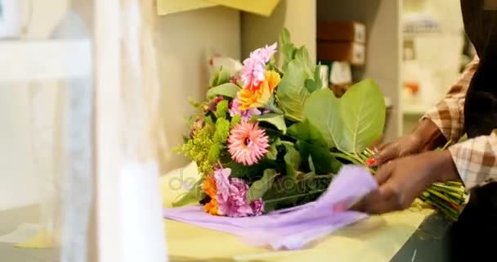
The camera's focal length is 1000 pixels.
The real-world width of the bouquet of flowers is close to 1 ft.
